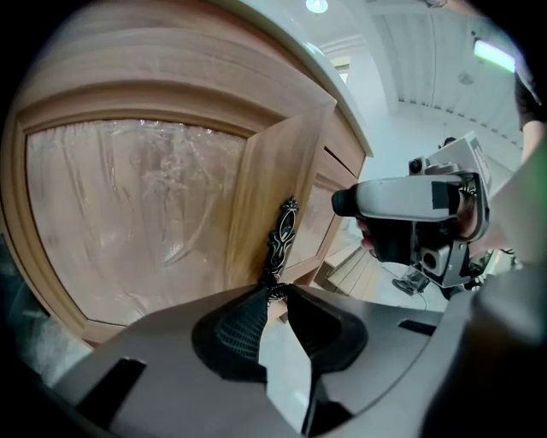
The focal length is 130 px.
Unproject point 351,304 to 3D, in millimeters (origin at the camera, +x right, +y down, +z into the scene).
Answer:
(45, 50, 61)

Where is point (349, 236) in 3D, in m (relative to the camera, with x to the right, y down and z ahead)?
(0.940, 0.214, 1.507)

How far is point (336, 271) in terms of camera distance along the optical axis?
886mm

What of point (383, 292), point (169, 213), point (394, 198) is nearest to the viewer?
point (394, 198)

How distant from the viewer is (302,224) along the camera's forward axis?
0.755 feet

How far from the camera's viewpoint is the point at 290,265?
10.82 inches

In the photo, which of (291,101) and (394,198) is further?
(291,101)

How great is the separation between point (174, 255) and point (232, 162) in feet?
0.336

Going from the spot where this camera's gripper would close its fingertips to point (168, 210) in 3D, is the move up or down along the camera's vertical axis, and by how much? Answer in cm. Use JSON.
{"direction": "up", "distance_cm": 6.1}

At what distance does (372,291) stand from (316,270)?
0.782 m

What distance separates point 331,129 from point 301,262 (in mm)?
282

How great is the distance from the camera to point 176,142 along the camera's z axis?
0.071m

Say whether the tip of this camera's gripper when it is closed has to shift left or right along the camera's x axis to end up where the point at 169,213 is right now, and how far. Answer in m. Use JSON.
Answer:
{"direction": "left", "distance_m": 0.094}

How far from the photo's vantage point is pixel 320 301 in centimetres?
7.1

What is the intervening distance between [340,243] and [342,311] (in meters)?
1.304

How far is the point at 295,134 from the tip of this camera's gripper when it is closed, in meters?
0.149

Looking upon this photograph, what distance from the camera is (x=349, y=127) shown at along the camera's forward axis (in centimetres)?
19.5

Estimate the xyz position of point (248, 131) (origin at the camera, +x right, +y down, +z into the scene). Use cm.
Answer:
(-2.3, -7.6, 9.6)

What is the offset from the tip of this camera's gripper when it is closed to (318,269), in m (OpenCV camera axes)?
(0.137, 0.116, 0.296)

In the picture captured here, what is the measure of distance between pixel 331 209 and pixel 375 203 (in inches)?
8.67

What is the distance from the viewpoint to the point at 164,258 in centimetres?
9.7

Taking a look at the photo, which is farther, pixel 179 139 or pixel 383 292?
pixel 383 292

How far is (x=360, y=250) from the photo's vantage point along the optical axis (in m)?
1.449

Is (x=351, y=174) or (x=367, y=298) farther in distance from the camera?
(x=367, y=298)

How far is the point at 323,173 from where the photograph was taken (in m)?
0.192

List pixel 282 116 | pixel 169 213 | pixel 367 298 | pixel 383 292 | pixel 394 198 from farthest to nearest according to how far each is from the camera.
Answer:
pixel 383 292, pixel 367 298, pixel 282 116, pixel 169 213, pixel 394 198

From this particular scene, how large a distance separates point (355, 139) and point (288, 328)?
74.0cm
